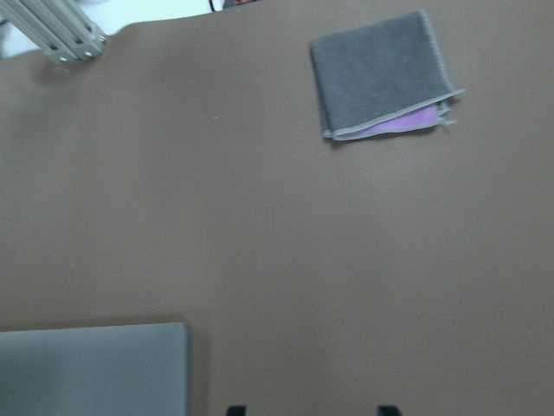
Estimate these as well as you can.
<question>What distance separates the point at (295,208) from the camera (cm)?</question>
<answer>about 40.2 centimeters</answer>
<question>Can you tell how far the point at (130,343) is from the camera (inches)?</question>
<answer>about 15.2 inches</answer>
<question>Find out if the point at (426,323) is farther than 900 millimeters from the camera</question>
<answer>no</answer>
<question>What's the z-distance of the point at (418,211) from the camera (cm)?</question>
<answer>about 38.0 centimeters</answer>
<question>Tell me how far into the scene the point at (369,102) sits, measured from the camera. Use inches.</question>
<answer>about 16.0 inches</answer>
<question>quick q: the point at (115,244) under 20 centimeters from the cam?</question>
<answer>no</answer>
